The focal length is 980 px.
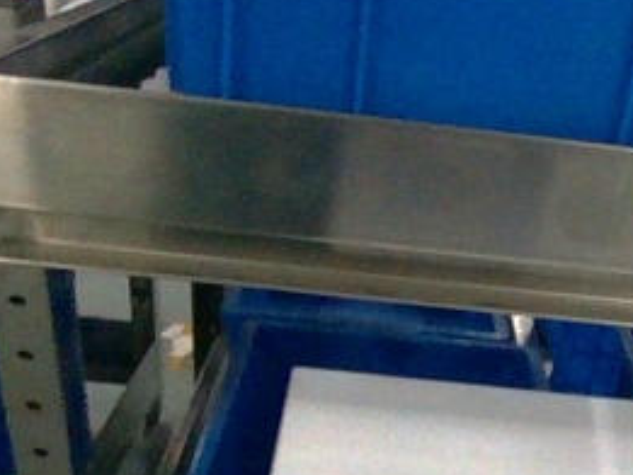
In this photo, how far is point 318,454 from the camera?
1.780ft

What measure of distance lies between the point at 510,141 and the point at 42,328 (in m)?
0.409

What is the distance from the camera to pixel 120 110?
19.94 inches

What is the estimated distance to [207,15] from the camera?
0.501m

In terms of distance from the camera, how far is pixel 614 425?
57.7cm

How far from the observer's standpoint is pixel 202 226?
528mm

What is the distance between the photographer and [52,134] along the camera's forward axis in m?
0.516

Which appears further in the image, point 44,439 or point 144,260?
point 44,439

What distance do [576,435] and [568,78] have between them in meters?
0.214

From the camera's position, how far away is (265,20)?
0.498 m

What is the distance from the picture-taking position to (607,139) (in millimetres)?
505

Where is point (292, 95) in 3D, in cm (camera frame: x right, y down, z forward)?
(-1.1, -7.1, 51.2)

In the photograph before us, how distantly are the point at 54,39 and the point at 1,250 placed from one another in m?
0.140

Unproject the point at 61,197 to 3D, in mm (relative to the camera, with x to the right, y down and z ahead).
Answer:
(-130, -19, 531)

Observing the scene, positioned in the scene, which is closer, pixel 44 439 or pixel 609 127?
pixel 609 127

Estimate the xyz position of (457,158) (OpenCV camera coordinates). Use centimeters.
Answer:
(7.1, -3.9, 49.6)

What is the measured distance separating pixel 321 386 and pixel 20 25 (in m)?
0.286

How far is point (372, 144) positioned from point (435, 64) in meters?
0.051

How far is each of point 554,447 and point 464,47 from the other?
0.775 ft

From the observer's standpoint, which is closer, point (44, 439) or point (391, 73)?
point (391, 73)

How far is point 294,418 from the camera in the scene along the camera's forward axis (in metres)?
0.569
